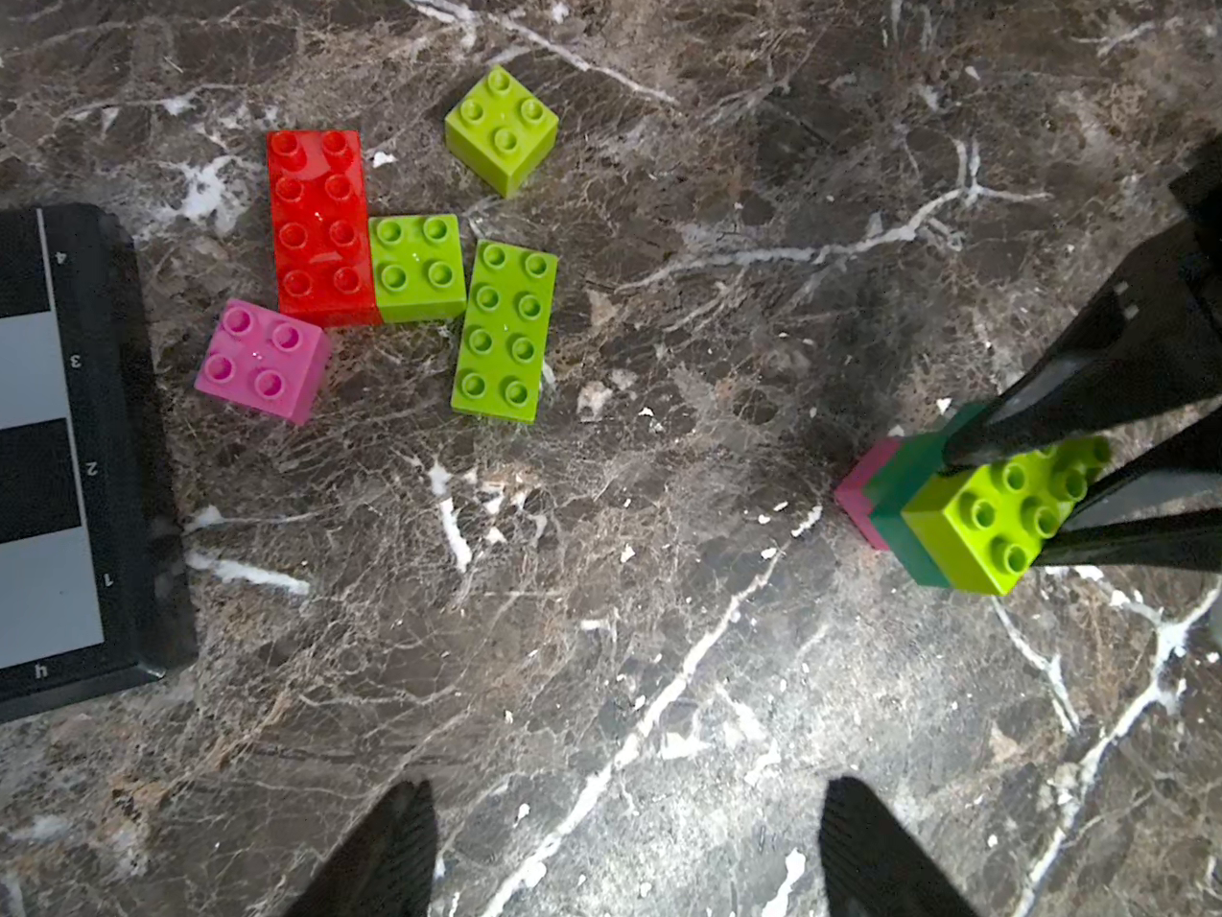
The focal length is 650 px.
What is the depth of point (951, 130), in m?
0.318
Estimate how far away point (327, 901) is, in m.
0.071
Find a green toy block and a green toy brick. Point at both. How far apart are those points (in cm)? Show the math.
Green toy block: at (502, 129), depth ≈ 24.6 cm
Green toy brick: at (418, 272), depth ≈ 23.5 cm
Gap in the image plane ≈ 6.1 cm
Depth gap = 24.6 - 23.5 = 1.1 cm
Straight-line distance = √(gap in the image plane² + depth gap²) = √(6.1² + 1.1²) = 6.2 cm
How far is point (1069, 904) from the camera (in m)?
0.275
